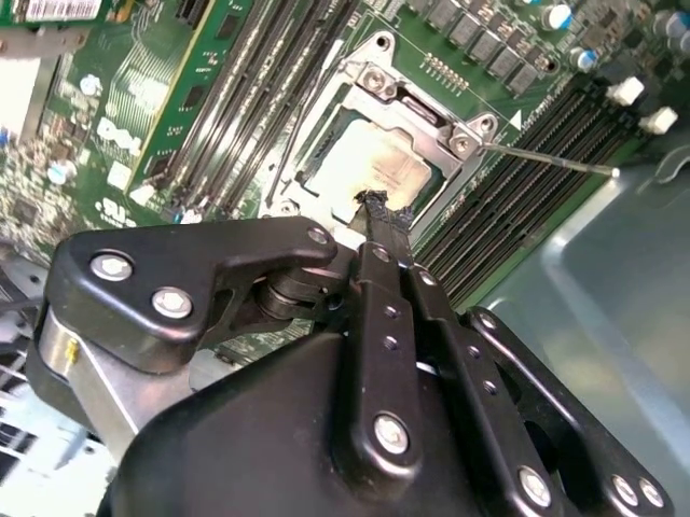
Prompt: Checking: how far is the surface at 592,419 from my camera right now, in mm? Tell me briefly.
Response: The surface at 592,419 is at a depth of 97 mm.

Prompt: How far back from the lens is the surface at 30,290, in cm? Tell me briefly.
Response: Relative to the camera, the surface at 30,290 sits at a depth of 24.1 cm.

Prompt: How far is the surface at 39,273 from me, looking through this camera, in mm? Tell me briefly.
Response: From the viewpoint of this photo, the surface at 39,273 is 245 mm away.

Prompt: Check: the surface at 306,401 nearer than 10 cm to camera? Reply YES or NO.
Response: YES

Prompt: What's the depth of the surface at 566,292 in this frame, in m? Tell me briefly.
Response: The range from the camera to the surface at 566,292 is 0.185 m.

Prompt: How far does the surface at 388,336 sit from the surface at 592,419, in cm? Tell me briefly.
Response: The distance separating the surface at 592,419 and the surface at 388,336 is roughly 5.4 cm.

